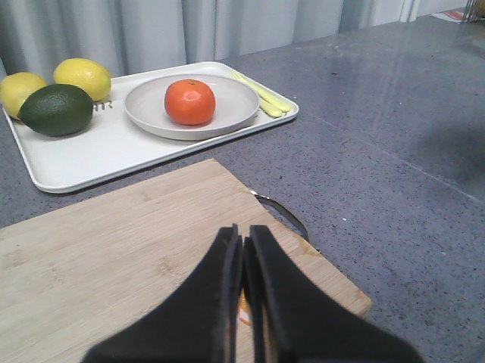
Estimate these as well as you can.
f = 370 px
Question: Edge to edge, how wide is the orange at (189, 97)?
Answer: 6.8 cm

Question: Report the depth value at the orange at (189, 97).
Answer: 49.3 cm

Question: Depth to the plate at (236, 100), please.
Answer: 61.0 cm

